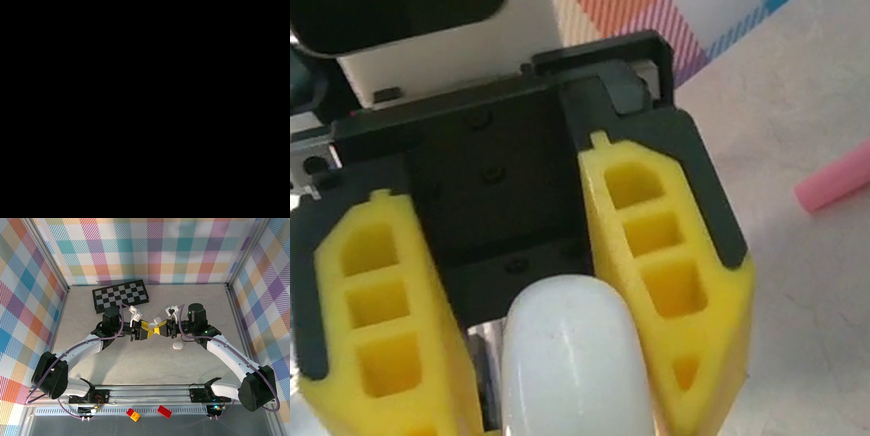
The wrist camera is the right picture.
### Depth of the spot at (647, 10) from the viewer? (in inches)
28.2in.

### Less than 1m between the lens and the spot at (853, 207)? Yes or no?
Yes.

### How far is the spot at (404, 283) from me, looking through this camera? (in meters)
0.113m.

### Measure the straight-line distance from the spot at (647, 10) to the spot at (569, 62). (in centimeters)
60.0cm.

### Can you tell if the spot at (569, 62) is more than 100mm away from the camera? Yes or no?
Yes.

